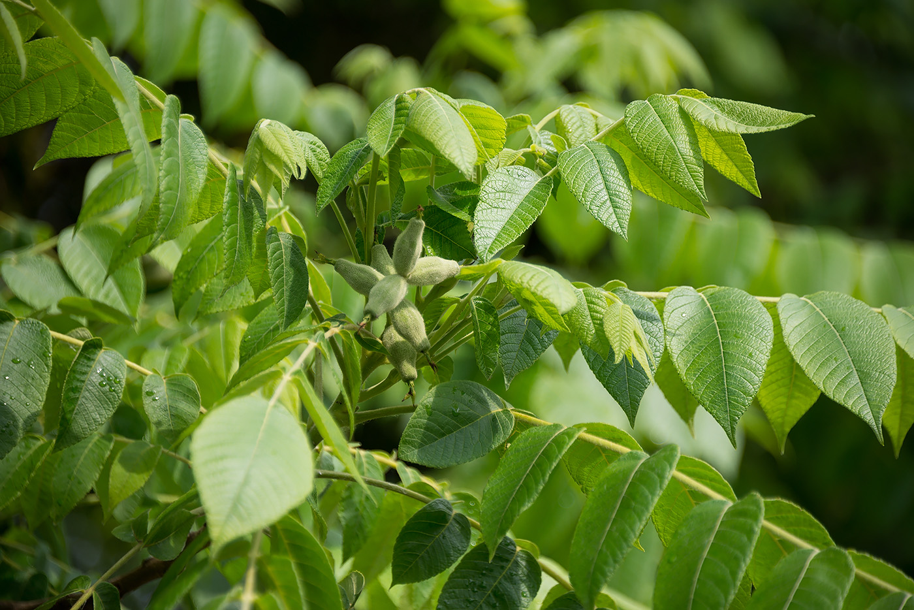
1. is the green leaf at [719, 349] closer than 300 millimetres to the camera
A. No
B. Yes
A.
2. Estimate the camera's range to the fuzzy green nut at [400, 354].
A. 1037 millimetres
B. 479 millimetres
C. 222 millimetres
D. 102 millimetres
B.
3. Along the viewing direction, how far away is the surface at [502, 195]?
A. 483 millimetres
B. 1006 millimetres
A.
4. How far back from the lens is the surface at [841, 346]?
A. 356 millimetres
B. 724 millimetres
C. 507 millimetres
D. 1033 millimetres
C.
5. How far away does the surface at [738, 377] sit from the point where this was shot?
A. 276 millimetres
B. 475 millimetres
B.
